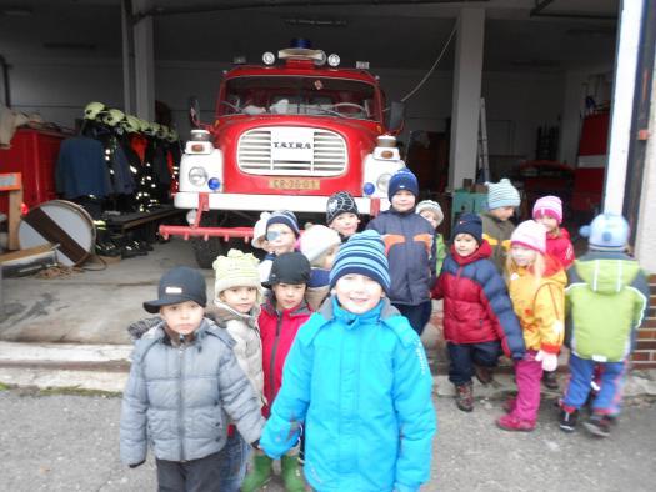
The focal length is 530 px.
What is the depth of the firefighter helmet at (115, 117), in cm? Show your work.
Edges: (102, 118), (124, 118)
True span ≈ 32.8 cm
Span in the image = 124 − 102 = 22 px
Distance from the camera = focal length × true span ÷ span in the image = 530 × 32.8 ÷ 22 = 790.2 cm
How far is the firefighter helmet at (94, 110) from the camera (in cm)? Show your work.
Edges: (84, 118), (100, 102)
True span ≈ 32.9 cm
Span in the image = √((100 − 84)² + (118 − 102)²) = 23 px
Distance from the camera = focal length × true span ÷ span in the image = 530 × 32.9 ÷ 23 = 758.1 cm
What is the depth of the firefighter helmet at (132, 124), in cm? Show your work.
Edges: (131, 115), (131, 133)
True span ≈ 28.6 cm
Span in the image = 133 − 115 = 18 px
Distance from the camera = focal length × true span ÷ span in the image = 530 × 28.6 ÷ 18 = 842.1 cm
